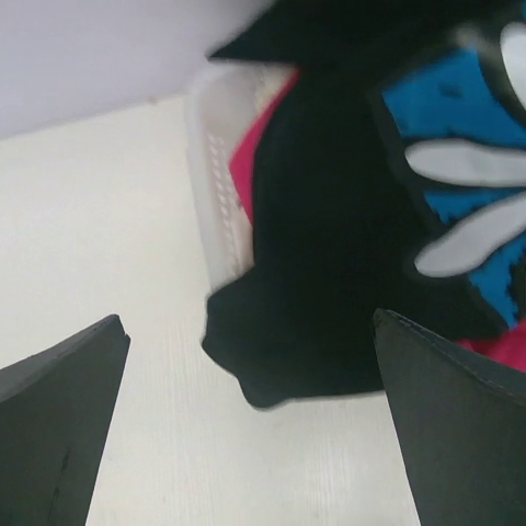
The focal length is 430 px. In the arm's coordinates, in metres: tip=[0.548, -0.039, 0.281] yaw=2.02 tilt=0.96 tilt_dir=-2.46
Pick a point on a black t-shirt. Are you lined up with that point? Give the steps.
Black t-shirt: pixel (329, 219)
Spot straight below the gripper: (314, 304)
Error right in the picture ≈ 0.012 m
Error up in the picture ≈ 0.048 m
Picture right, in the arm's axes = (cos(yaw), sin(yaw)) = (cos(2.02), sin(2.02)) = (-0.434, 0.901)
Picture up, in the arm's axes = (-sin(yaw), cos(yaw)) = (-0.901, -0.434)
Move = error right · picture right + error up · picture up = 0.012 · (-0.434, 0.901) + 0.048 · (-0.901, -0.434) = (-0.048, -0.010) m
New position = tip + move = (0.548, -0.039) + (-0.048, -0.010) = (0.500, -0.049) m
Length of the move = √((-0.048)² + (-0.010)²) = 0.049 m
Lined up (within 0.02 m)? 0.049 ≥ 0.02, so no
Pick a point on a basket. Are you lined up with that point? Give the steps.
Basket: pixel (214, 186)
Spot straight below the gripper: (314, 304)
Error right in the picture ≈ -0.089 m
Error up in the picture ≈ 0.090 m
Picture right, in the arm's axes = (cos(yaw), sin(yaw)) = (cos(2.02), sin(2.02)) = (-0.434, 0.901)
Picture up, in the arm's axes = (-sin(yaw), cos(yaw)) = (-0.901, -0.434)
Move = error right · picture right + error up · picture up = -0.089 · (-0.434, 0.901) + 0.090 · (-0.901, -0.434) = (-0.042, -0.119) m
New position = tip + move = (0.548, -0.039) + (-0.042, -0.119) = (0.506, -0.158) m
Length of the move = √((-0.042)² + (-0.119)²) = 0.126 m
Lined up (within 0.02 m)? 0.126 ≥ 0.02, so no
